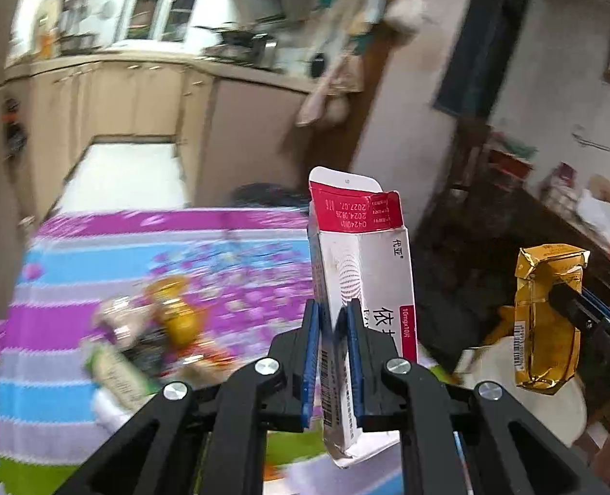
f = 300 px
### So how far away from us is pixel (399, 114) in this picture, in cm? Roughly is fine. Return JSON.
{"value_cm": 118}

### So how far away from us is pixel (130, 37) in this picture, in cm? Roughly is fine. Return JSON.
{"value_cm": 200}

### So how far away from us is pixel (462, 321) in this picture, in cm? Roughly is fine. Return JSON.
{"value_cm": 109}

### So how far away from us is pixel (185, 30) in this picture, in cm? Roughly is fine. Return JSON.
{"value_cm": 226}

